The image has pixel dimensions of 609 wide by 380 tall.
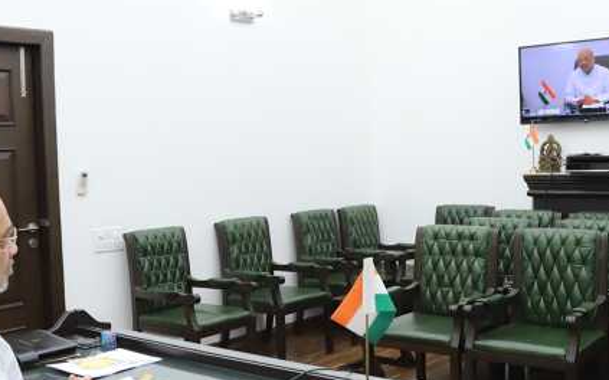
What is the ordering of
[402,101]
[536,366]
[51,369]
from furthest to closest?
[402,101]
[536,366]
[51,369]

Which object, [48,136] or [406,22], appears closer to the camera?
[48,136]

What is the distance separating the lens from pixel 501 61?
22.2 ft

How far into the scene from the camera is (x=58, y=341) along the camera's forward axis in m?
2.64

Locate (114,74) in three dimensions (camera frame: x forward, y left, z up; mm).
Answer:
(5292, 1214, 739)

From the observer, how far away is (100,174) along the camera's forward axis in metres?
5.19

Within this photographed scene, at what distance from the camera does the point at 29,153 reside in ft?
16.0

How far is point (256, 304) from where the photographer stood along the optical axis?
17.7 ft

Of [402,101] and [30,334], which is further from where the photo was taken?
[402,101]

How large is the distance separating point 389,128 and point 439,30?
3.06ft

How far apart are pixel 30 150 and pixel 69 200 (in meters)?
0.38

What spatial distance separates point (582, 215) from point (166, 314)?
9.23ft

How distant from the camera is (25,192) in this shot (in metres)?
4.84

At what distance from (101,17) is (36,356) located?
3.15 m

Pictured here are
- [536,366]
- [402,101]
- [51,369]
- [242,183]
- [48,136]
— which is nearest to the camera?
[51,369]

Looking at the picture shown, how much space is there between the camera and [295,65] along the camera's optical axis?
668 centimetres

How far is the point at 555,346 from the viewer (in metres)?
3.92

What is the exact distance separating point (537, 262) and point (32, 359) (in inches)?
112

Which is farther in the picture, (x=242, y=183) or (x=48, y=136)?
(x=242, y=183)

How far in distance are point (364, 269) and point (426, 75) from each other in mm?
5374

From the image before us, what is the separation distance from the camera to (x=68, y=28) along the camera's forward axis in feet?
16.4

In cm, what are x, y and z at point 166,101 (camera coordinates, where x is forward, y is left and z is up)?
(563, 94, 60)

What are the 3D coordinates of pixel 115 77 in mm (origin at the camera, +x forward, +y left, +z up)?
(5300, 1207, 722)
